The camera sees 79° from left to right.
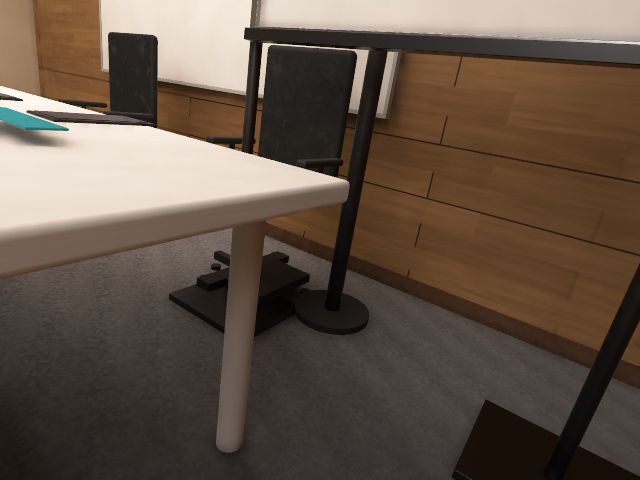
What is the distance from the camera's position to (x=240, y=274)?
841 millimetres

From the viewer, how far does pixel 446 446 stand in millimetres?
1137

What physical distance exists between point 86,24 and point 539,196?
3.774 m

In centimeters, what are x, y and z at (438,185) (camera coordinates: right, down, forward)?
(57.0, -26.2, 187.0)

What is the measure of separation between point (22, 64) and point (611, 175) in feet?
16.311

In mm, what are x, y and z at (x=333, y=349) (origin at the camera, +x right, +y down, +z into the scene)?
(52, 424, 1504)

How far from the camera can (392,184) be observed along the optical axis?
200.6 centimetres

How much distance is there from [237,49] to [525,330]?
2.193m

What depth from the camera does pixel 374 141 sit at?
2017 millimetres

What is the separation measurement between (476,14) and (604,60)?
12.30 inches

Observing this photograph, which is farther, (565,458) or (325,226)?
(325,226)

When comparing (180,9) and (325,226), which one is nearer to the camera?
(325,226)

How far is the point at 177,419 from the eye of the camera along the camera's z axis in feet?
3.560

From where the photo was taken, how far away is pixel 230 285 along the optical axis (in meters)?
0.862

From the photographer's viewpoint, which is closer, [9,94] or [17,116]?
[17,116]

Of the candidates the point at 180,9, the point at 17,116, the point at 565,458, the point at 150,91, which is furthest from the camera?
the point at 180,9

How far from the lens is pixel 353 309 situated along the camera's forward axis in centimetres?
176.3

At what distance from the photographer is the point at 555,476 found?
102.9 centimetres

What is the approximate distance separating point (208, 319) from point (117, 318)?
338 millimetres

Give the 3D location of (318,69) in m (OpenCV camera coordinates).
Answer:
(-0.006, -0.730, 1.663)

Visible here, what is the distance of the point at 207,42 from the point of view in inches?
97.33

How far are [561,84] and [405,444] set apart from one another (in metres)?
1.442

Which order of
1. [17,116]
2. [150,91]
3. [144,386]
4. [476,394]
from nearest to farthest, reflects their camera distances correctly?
[17,116] < [144,386] < [476,394] < [150,91]
